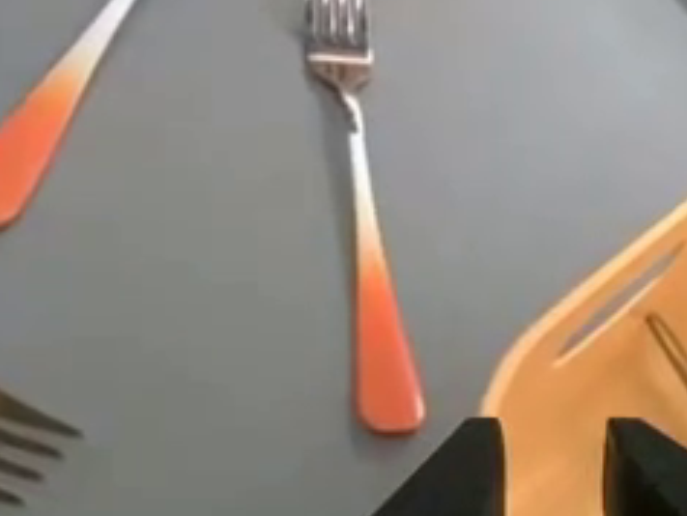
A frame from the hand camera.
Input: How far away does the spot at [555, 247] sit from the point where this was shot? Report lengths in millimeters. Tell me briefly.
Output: Measured from the camera, the spot at [555, 247] is 285 mm away.
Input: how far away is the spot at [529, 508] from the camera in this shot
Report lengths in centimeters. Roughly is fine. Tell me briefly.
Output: From the viewpoint of this photo, the spot at [529, 508] is 23 cm away.
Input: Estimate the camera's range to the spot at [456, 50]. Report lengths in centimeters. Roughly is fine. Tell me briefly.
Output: Relative to the camera, the spot at [456, 50] sits at a depth of 32 cm.
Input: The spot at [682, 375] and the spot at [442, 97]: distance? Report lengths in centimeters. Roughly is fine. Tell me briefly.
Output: The real-world distance between the spot at [682, 375] and the spot at [442, 97] is approximately 12 cm.
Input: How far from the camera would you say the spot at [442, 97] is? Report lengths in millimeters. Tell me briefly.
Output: Measured from the camera, the spot at [442, 97] is 311 mm away.
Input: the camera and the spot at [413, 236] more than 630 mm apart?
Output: No
